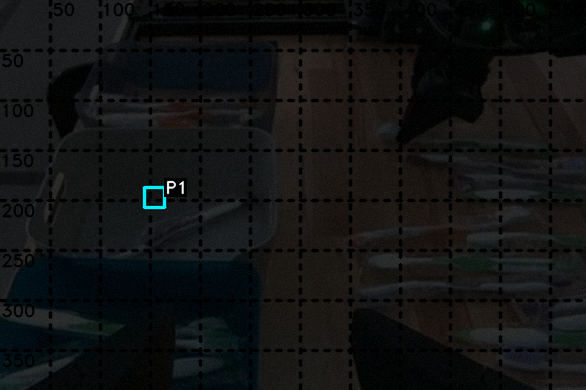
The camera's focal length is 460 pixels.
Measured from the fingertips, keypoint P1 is 15.0 inches away.
